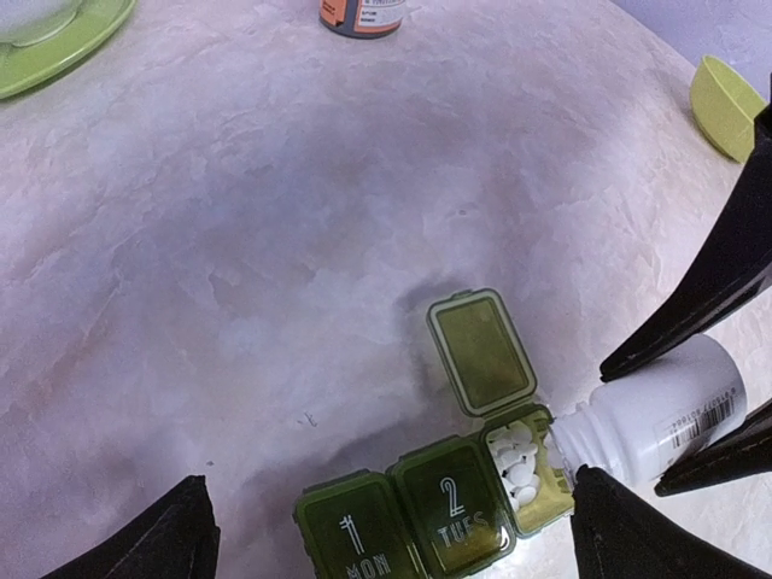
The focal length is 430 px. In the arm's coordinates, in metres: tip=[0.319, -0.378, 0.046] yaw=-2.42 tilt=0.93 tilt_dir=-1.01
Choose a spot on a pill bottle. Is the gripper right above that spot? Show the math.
Pill bottle: pixel (357, 18)
Spot straight below the gripper: (381, 499)
Error right in the image ~ -0.011 m
Error up in the image ~ 0.240 m
Image right, in the arm's axes = (cos(yaw), sin(yaw)) = (cos(-2.42), sin(-2.42)) = (-0.751, -0.661)
Image up, in the arm's axes = (-sin(yaw), cos(yaw)) = (0.661, -0.751)
Move = error right * image right + error up * image up = -0.011 * (-0.751, -0.661) + 0.240 * (0.661, -0.751) = (0.167, -0.173) m
Target = tip + move = (0.319, -0.378) + (0.167, -0.173) = (0.486, -0.551) m
Distance to move = sqrt(0.167**2 + (-0.173)**2) = 0.240 m
Lined up (within 0.02 m)? 0.240 >= 0.02, so no
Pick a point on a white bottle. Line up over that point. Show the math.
White bottle: pixel (653, 416)
Spot straight below the gripper: (381, 499)
Error right in the image ~ 0.064 m
Error up in the image ~ 0.014 m
Image right, in the arm's axes = (cos(yaw), sin(yaw)) = (cos(-2.42), sin(-2.42)) = (-0.751, -0.661)
Image up, in the arm's axes = (-sin(yaw), cos(yaw)) = (0.661, -0.751)
Move = error right * image right + error up * image up = 0.064 * (-0.751, -0.661) + 0.014 * (0.661, -0.751) = (-0.039, -0.053) m
Target = tip + move = (0.319, -0.378) + (-0.039, -0.053) = (0.280, -0.431) m
Distance to move = sqrt((-0.039)**2 + (-0.053)**2) = 0.066 m
Lined up before the move (within 0.02 m)? 0.066 >= 0.02, so no
